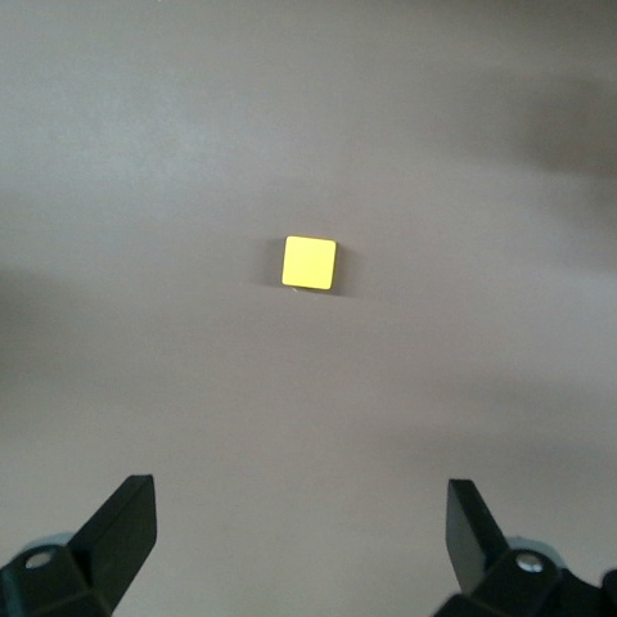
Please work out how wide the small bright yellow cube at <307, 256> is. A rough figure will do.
Looks like 5 cm.
